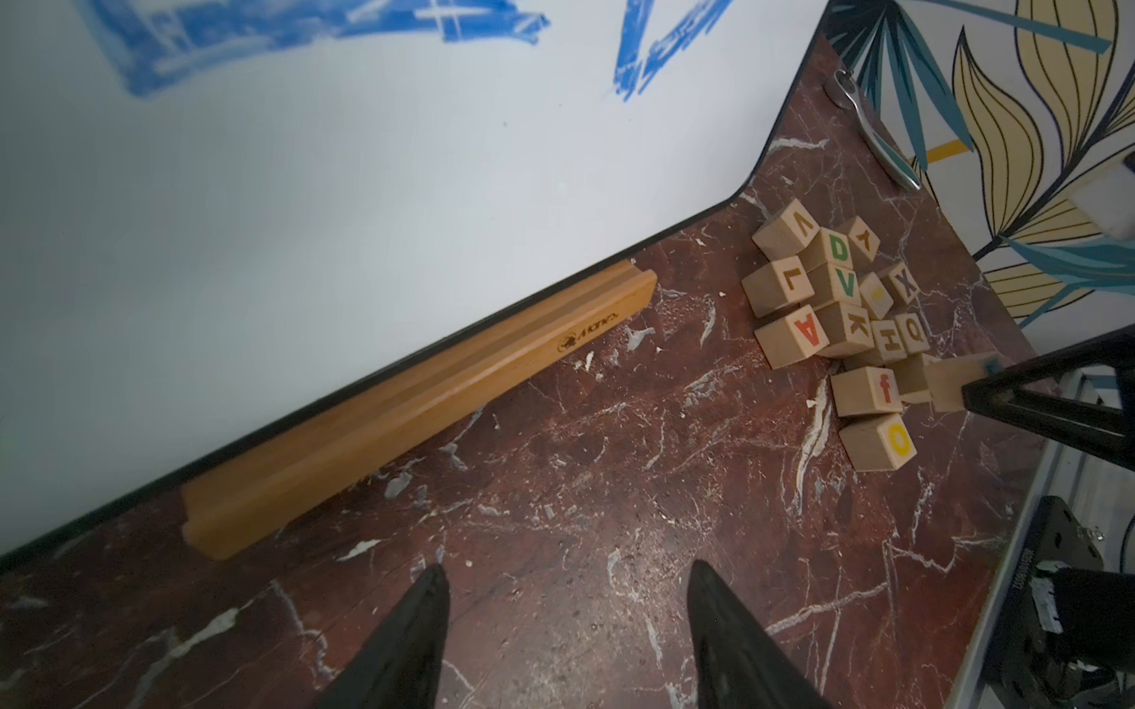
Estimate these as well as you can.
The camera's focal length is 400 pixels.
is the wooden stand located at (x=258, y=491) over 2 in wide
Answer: no
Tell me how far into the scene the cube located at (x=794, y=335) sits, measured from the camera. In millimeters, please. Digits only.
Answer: 269
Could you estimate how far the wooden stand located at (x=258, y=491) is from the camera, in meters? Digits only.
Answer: 0.118
